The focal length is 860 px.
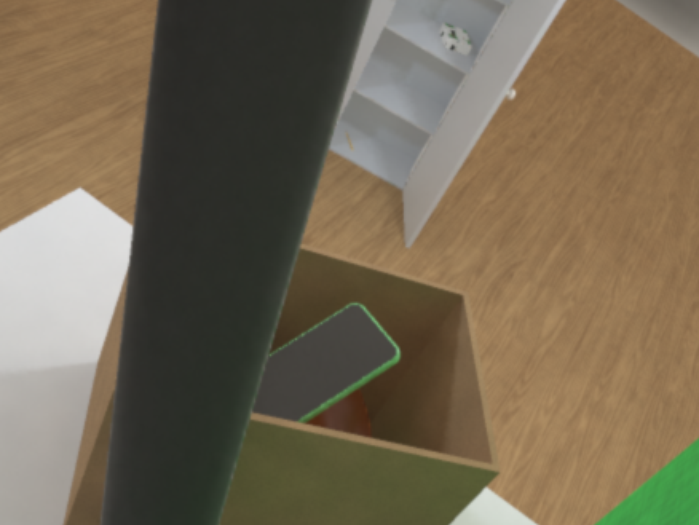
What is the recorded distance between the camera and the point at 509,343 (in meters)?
2.31

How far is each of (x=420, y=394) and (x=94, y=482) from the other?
321 mm

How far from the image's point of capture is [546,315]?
8.097ft

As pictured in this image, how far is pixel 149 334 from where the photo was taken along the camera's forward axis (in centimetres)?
37.5

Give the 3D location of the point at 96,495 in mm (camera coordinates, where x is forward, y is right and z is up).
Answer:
(658, -196, -181)

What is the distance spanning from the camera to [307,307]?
801mm

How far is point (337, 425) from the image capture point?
804mm

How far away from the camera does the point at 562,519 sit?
193.0 centimetres

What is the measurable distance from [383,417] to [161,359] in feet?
1.79

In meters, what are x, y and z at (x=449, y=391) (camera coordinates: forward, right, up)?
(0.769, 0.091, -0.118)

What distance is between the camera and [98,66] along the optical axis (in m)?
2.43

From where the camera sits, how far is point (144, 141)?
1.093ft

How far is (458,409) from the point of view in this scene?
2.432ft

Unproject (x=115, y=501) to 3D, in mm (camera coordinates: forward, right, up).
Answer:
(469, -130, -133)
